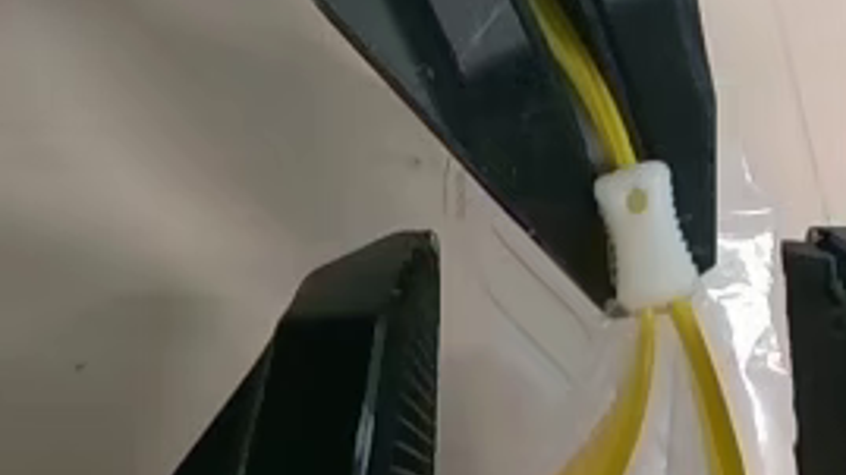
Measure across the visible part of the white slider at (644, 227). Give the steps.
Real span ≈ 1.3 cm
Edges: (632, 166), (661, 307)
Span in the image = √((661 - 632)² + (307 - 166)²) = 144 px
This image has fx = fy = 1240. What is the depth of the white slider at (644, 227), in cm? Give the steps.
Distance = focal length × real span / span in the image = 1240 × 1.3 / 144 = 11.2 cm
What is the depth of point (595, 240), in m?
0.118
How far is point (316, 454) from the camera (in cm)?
6.9
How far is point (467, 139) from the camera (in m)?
0.113
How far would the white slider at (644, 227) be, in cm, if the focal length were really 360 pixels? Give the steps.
Distance = focal length × real span / span in the image = 360 × 1.3 / 144 = 3.2 cm
